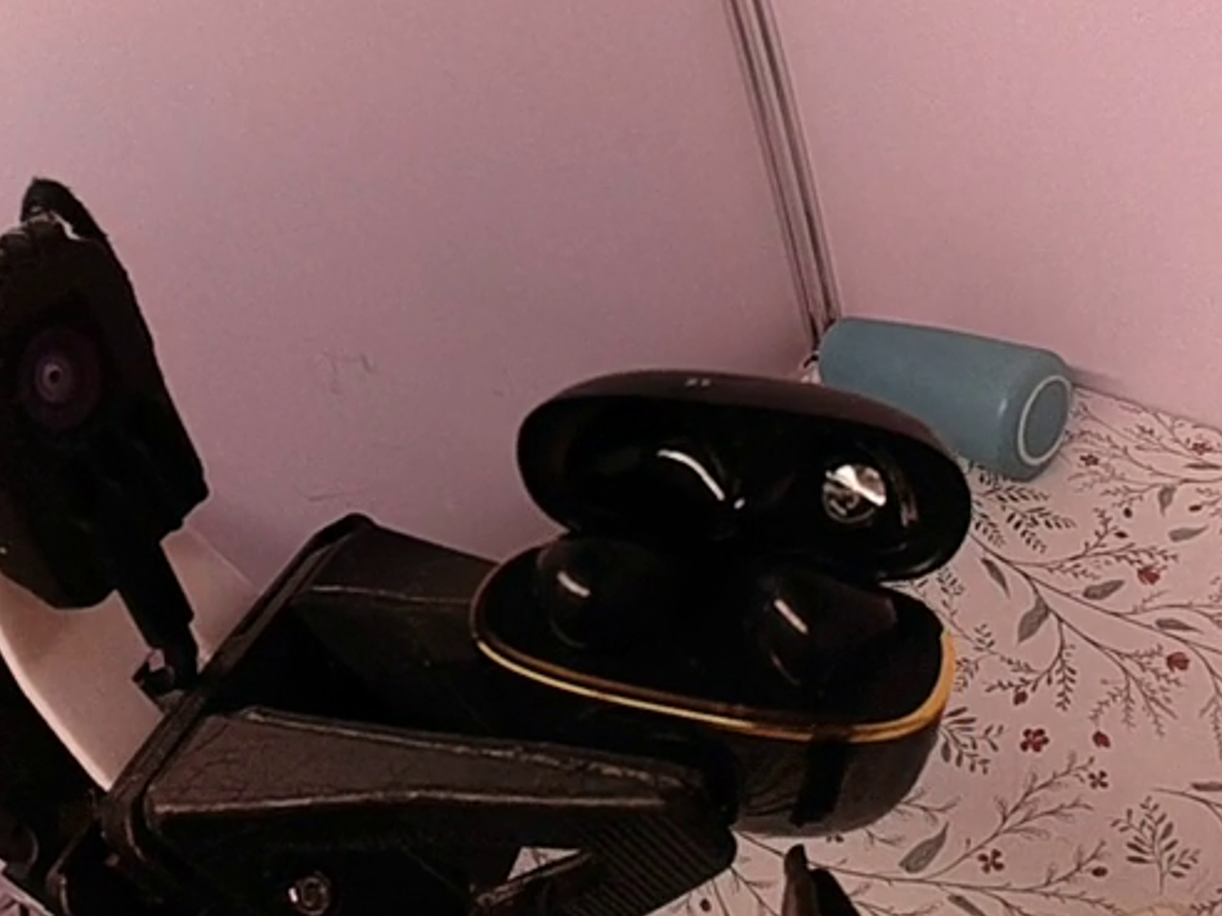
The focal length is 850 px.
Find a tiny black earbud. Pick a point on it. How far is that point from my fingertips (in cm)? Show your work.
Where the fingertips would meet: pixel (676, 908), depth ≈ 9.3 cm
Tiny black earbud: pixel (608, 591), depth ≈ 8.7 cm
Ahead = object depth - fingertip depth = 8.7 - 9.3 = -0.6 cm
Right of the fingertips ≈ -0.7 cm
Down from the fingertips ≈ -4.0 cm
Total distance = √(ahead² + right² + down²) = √((-0.6)² + (-0.7)² + (-4.0)²) = 4.1 cm
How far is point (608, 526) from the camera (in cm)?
10.2
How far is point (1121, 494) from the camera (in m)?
0.557
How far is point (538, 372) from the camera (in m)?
0.710
